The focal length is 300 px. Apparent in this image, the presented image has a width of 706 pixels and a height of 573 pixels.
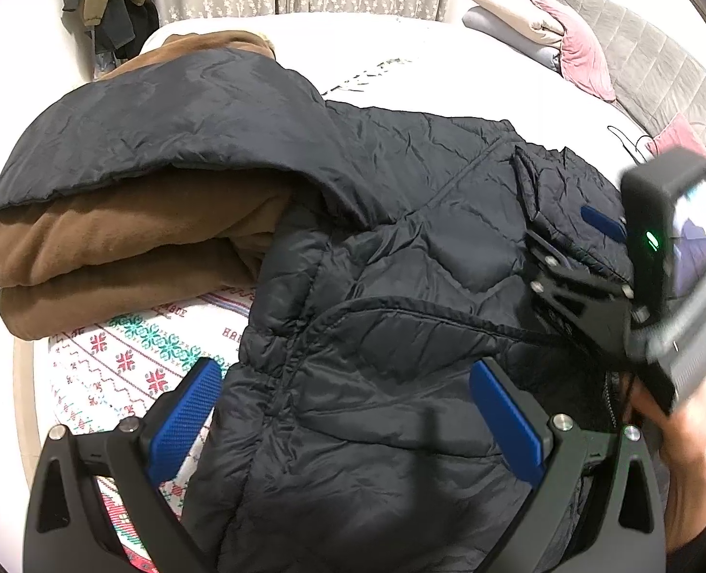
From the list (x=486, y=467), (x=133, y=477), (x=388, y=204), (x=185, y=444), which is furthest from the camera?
(x=388, y=204)

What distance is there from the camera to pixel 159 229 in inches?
5.53

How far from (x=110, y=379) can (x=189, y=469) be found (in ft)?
0.273

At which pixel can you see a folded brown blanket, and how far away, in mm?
[115, 244], 133 mm

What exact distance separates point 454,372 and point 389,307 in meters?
0.059

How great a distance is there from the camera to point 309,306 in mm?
162

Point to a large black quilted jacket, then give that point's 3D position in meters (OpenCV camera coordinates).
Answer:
(404,273), at (0.033, -0.008, 0.190)

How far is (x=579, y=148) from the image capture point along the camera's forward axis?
49.7 cm

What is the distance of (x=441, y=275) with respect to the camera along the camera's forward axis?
7.83 inches

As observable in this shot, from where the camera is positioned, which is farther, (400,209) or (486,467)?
(400,209)

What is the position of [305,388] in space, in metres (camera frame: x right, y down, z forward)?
(-0.025, 0.054, 0.151)

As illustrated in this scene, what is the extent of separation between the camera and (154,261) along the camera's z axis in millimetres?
163

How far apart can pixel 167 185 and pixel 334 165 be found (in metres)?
0.094

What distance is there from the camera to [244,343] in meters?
0.159

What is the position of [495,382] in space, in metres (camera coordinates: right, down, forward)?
(0.051, 0.035, 0.095)

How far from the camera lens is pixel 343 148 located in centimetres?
18.2

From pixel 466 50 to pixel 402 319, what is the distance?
1.165 m

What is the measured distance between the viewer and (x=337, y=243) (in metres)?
0.170
